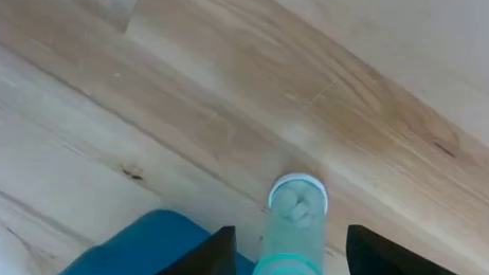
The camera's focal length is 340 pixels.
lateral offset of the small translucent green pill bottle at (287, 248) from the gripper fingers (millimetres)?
3 millimeters left
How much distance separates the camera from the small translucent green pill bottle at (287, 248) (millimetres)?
109 millimeters
